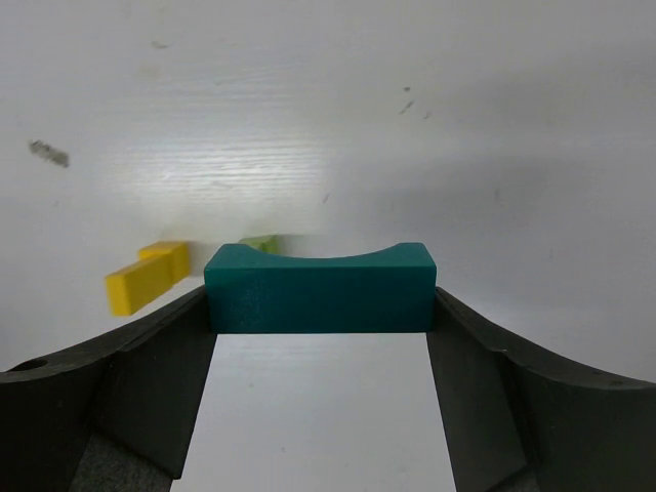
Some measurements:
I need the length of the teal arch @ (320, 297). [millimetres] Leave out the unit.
75
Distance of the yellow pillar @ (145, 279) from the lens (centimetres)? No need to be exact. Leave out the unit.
25
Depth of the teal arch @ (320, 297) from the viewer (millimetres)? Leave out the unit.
132
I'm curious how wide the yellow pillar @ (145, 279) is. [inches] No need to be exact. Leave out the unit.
1
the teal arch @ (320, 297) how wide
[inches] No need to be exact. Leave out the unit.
1
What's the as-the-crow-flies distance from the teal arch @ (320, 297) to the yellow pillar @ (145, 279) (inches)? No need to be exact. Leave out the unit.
6
